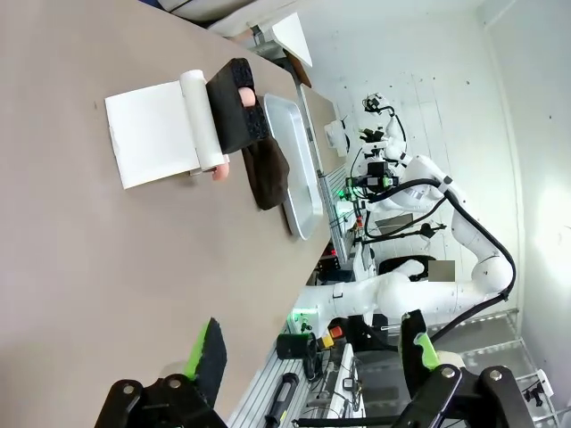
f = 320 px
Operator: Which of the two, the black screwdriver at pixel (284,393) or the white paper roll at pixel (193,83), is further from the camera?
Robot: The black screwdriver.
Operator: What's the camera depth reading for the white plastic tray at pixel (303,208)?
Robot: Approx. 899 millimetres.
